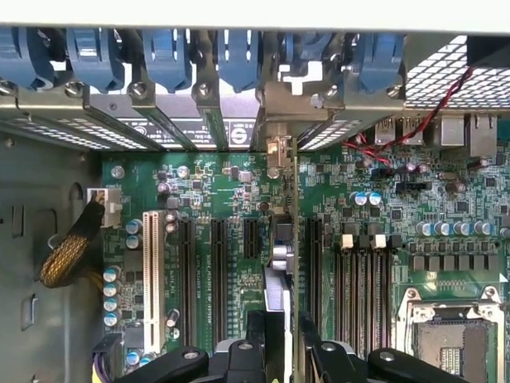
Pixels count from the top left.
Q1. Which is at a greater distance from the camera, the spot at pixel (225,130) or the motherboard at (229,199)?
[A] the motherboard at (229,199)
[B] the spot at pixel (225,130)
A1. A

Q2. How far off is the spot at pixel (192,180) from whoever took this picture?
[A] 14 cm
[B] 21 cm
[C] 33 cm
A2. B

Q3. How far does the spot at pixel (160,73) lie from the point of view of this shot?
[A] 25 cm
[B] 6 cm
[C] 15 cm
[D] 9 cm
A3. D

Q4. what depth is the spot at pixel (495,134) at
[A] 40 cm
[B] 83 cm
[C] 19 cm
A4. C

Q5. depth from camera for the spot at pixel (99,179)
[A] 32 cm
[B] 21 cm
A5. B

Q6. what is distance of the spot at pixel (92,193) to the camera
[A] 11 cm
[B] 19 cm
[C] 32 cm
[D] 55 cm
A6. B

